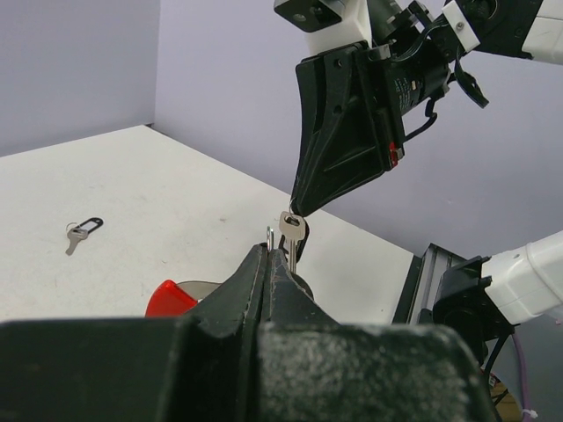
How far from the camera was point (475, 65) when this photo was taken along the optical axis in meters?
0.548

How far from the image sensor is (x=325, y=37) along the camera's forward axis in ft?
0.867

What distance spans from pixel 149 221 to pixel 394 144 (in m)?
0.412

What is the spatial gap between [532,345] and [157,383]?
667 mm

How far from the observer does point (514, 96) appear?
540mm

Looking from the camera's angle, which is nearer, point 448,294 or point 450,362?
point 450,362

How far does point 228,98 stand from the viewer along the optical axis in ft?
2.558

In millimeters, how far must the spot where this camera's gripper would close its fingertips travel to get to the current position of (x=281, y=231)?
112

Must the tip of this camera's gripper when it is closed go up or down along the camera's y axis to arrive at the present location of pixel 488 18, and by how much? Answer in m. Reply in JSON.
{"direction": "up", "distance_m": 0.164}

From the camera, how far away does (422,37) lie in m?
0.277

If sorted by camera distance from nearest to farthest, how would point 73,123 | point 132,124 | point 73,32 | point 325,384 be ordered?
point 325,384 → point 73,32 → point 73,123 → point 132,124

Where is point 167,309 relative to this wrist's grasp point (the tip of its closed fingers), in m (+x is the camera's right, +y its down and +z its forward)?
(-0.052, 0.031, 0.027)

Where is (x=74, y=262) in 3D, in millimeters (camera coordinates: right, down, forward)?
(-267, 62, 446)

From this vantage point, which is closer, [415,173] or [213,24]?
[415,173]

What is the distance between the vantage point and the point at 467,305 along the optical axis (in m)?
0.357

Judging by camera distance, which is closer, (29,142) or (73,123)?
(29,142)

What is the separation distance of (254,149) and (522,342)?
0.618m

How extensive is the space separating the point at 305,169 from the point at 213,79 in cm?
60.7

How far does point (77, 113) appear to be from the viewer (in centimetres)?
70.5

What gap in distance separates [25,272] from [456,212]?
69.0cm

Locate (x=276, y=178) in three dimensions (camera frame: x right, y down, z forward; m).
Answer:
(-0.007, -0.085, 0.803)

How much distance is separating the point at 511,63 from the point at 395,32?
13.77 inches

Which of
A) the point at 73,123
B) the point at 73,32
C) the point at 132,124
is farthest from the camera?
the point at 132,124

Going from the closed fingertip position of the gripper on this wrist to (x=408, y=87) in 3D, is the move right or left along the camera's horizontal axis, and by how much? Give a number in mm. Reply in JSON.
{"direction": "right", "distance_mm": 110}

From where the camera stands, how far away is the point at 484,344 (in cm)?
35.7

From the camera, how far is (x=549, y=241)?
32.9 centimetres

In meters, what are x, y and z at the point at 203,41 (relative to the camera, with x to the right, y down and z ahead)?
(-0.166, -0.379, 0.752)
